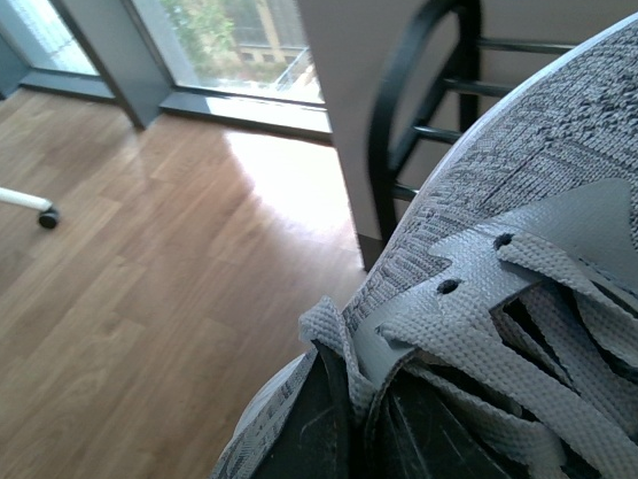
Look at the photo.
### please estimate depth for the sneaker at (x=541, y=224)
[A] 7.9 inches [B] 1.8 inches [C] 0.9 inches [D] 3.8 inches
D

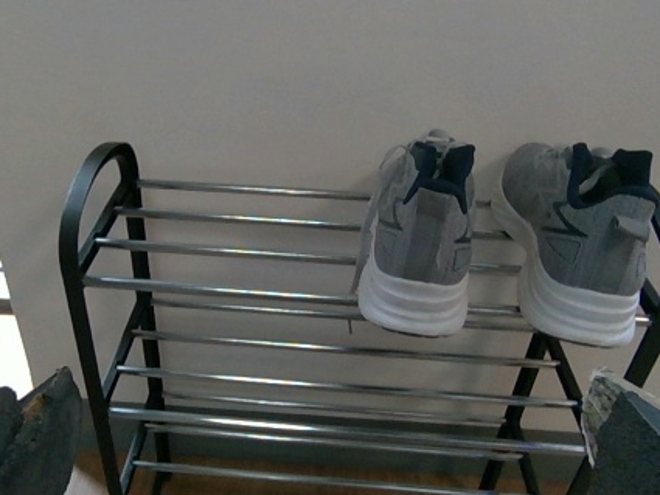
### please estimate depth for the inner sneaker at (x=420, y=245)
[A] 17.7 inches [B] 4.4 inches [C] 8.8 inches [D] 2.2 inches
A

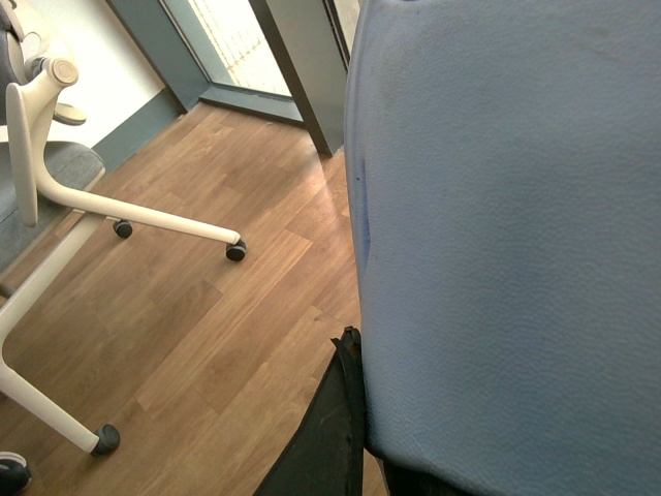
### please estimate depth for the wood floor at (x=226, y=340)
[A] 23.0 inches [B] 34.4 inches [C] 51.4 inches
B

